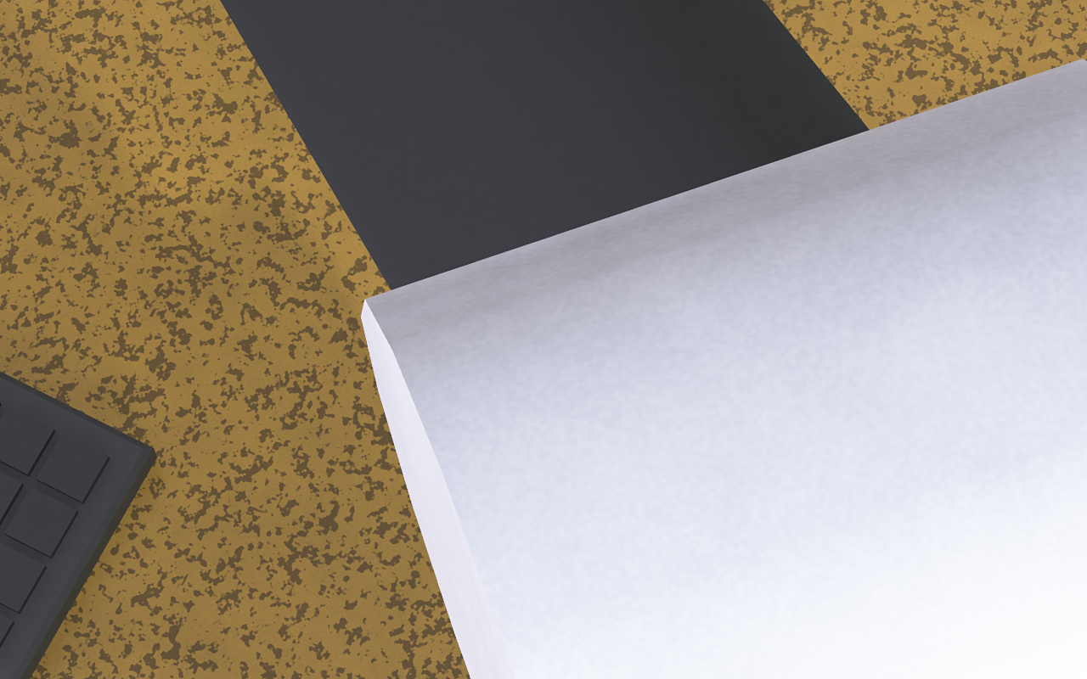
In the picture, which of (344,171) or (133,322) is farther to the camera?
(133,322)

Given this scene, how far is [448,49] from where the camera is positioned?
32.4cm

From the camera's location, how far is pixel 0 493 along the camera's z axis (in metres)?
0.851

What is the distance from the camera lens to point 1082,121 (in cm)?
28.5

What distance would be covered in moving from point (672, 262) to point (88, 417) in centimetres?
60.4

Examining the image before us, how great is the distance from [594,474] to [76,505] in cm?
60.6

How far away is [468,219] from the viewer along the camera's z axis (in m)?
0.313

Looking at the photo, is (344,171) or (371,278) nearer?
(344,171)

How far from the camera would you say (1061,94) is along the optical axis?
293mm

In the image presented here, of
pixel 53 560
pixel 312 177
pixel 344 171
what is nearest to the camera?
pixel 344 171

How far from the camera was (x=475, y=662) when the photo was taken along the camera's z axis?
314 millimetres

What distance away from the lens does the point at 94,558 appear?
855mm

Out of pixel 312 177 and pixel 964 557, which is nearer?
pixel 964 557

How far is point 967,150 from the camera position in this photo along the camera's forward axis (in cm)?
28.5

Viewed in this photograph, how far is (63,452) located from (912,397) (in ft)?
2.016

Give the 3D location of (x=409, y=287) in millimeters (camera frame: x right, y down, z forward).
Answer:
(-14, -5, 291)

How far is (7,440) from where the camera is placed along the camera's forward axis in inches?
33.70

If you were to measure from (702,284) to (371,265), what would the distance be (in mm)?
621

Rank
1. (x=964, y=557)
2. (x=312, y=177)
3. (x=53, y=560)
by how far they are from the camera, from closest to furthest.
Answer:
(x=964, y=557)
(x=53, y=560)
(x=312, y=177)

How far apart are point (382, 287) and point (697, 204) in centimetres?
60.3

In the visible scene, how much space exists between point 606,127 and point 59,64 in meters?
0.632

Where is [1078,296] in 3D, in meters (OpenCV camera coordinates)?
(0.051, -0.004, 0.271)

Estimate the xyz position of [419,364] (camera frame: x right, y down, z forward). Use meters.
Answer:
(-0.012, 0.002, 0.275)
